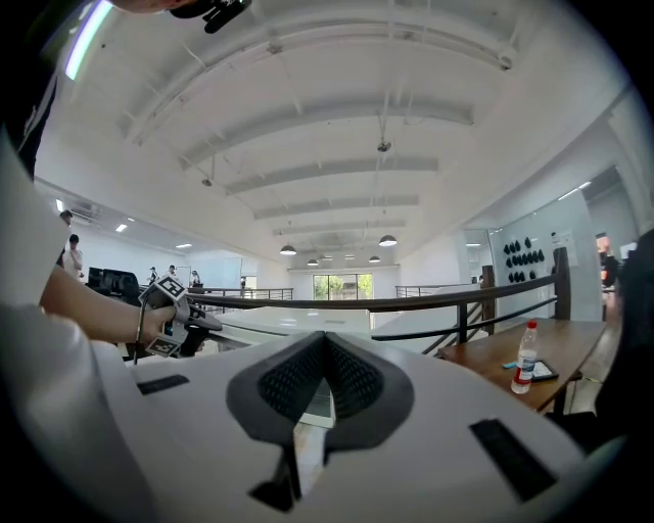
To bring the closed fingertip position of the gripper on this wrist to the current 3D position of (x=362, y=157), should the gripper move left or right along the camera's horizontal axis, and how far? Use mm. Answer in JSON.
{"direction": "right", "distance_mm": 743}

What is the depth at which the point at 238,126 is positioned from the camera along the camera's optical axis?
6.217ft

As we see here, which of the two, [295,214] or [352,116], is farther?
[295,214]

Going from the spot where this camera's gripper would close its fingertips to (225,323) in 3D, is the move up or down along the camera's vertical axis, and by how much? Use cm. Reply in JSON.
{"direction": "down", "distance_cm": 12.3}

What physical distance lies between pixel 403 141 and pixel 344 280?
213.48 inches

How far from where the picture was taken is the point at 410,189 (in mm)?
3836

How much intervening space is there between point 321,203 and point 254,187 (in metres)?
2.027

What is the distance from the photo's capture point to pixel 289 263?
682.3 cm

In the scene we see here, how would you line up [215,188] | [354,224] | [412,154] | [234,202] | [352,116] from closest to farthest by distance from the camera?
[352,116], [412,154], [215,188], [234,202], [354,224]

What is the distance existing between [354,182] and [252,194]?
9.412 feet

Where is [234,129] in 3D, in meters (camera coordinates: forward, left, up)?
(1.933, 1.620, 2.246)

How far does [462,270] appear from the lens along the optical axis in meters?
2.967

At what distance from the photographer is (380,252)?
22.124 feet

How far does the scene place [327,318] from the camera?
410 millimetres

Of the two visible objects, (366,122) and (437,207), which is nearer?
(366,122)

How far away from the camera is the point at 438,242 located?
3.803 m

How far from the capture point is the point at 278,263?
653.5cm

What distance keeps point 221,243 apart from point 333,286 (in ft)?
15.160

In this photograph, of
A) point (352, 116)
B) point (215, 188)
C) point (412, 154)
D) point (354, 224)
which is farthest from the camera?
point (354, 224)

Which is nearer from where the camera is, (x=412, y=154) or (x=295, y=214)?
(x=412, y=154)

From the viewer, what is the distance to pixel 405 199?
13.957ft

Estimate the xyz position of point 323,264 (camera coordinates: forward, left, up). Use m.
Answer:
(6.742, 0.216, -0.222)

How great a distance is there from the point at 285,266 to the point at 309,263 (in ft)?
4.009

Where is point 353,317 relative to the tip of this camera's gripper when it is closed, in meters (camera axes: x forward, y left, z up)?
(0.318, -0.078, -0.115)

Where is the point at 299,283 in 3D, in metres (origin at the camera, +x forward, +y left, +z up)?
(6.708, 1.261, -1.087)

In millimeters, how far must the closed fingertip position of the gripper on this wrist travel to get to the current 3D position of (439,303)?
1017

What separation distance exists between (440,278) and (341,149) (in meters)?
4.132
